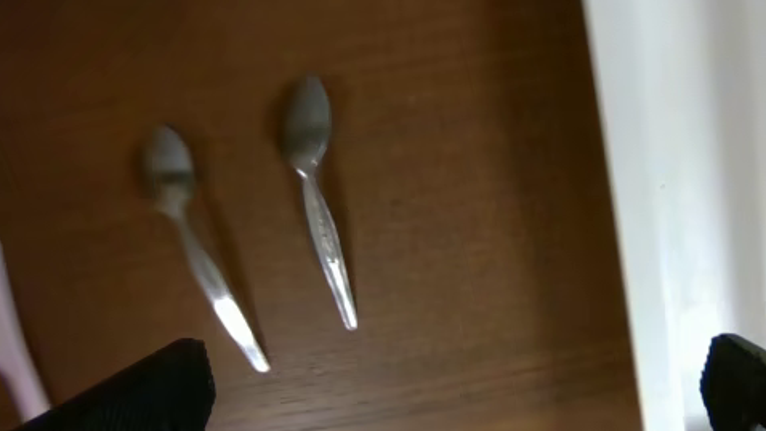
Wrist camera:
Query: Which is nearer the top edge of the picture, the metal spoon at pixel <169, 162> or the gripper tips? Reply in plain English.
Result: The metal spoon at pixel <169, 162> is nearer the top of the picture than the gripper tips.
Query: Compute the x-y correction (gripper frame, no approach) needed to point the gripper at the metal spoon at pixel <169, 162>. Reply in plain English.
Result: Shift 14.5cm to the left and 3.3cm down.
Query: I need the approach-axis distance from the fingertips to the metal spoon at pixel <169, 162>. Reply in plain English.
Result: I'd say 16.4cm.
